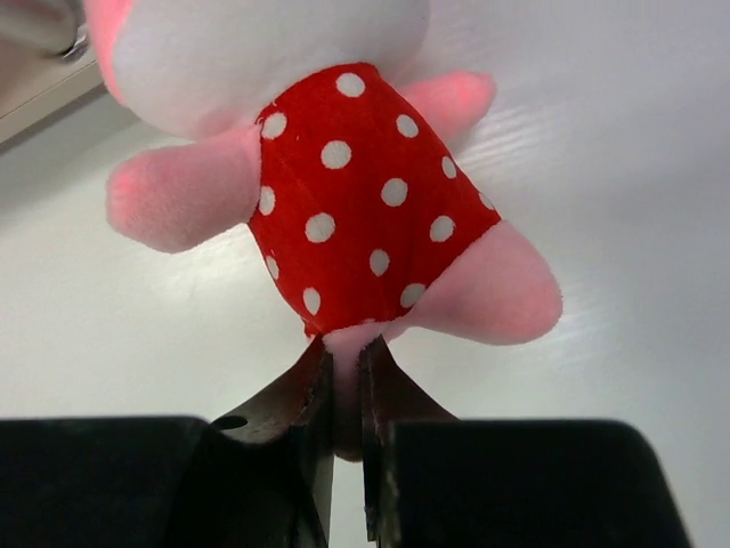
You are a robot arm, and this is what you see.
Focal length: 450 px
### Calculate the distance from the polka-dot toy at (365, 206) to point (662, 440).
22.0 centimetres

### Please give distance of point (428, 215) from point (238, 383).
18.9 centimetres

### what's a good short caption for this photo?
gripper holding a plush toy by the leg

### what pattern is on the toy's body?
it has white polka dots on a red background.

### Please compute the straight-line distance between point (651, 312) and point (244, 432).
22.3 centimetres

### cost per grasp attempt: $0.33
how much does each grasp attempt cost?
$0.33

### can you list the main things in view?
plush toy, gripper jaws, white surface

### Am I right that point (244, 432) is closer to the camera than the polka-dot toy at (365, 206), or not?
yep

